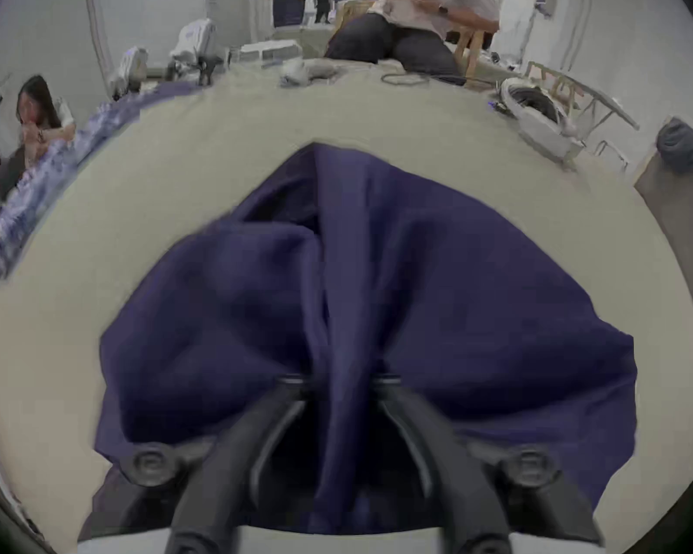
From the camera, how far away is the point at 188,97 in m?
0.357

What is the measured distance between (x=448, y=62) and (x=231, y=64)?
0.730 meters

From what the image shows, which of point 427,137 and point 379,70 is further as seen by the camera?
point 379,70

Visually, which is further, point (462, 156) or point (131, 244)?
point (462, 156)

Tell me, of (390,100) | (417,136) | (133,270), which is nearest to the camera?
(133,270)

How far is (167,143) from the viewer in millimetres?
255

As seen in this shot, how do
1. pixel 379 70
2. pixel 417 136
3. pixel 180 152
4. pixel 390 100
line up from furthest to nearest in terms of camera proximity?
pixel 379 70, pixel 390 100, pixel 417 136, pixel 180 152

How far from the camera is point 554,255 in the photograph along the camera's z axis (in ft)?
0.678

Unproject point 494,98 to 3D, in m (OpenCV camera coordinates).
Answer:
(0.394, -0.460, 0.458)

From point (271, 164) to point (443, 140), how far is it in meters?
0.238

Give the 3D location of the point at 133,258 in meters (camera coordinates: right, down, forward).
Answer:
(-0.188, -0.014, 0.165)

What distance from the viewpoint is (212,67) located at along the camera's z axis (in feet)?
1.381

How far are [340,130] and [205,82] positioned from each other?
1.484ft

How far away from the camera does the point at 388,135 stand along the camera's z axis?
0.284 meters

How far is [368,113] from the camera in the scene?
318 millimetres

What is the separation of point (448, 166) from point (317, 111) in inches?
8.04

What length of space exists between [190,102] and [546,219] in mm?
624

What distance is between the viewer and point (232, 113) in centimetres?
29.9

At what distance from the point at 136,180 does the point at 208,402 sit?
289 mm

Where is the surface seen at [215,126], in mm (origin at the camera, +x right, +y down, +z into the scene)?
(-188, -214, 278)

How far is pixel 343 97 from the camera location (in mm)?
347

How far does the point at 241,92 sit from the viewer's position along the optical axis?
0.352 meters

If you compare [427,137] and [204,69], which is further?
[204,69]
